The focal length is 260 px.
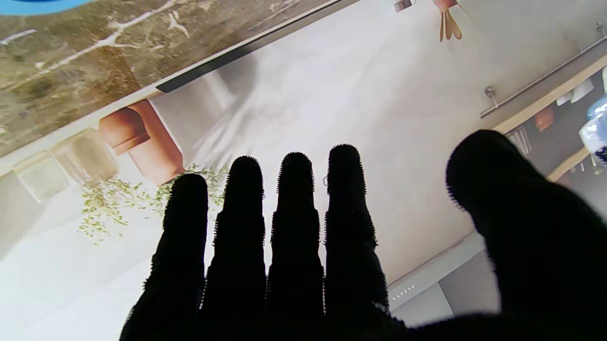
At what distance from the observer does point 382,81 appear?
0.611m

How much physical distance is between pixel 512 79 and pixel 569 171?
307mm

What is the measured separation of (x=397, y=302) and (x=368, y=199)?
26.2cm

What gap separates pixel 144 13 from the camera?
0.794 feet

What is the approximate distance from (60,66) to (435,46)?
71.7 cm

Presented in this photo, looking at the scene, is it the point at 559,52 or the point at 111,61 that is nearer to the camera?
the point at 111,61

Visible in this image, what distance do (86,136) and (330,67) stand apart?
1.668 feet

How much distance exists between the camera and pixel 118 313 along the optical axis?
0.516 m

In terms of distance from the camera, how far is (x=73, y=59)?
0.832 feet

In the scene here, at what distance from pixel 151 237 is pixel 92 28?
1.349ft

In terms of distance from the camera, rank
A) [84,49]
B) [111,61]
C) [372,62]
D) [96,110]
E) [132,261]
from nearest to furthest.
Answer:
[84,49] < [111,61] < [96,110] < [132,261] < [372,62]

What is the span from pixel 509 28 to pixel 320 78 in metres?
0.526

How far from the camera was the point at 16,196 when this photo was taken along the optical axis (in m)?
0.461

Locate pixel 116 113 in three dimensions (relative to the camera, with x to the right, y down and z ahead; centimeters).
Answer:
(-33.3, -10.5, 48.3)

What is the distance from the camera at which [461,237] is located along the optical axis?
0.650 m

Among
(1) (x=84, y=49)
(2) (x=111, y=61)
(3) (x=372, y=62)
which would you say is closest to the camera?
(1) (x=84, y=49)

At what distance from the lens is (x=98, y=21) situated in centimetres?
22.0

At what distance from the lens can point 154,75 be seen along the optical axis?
1.289ft

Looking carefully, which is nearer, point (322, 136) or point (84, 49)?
point (84, 49)

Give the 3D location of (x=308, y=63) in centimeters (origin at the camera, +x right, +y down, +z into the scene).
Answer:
(3.0, -23.6, 57.4)

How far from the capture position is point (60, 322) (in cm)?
49.4

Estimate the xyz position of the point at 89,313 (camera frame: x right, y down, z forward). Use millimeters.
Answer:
(-404, 285, 504)

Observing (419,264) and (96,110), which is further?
(419,264)
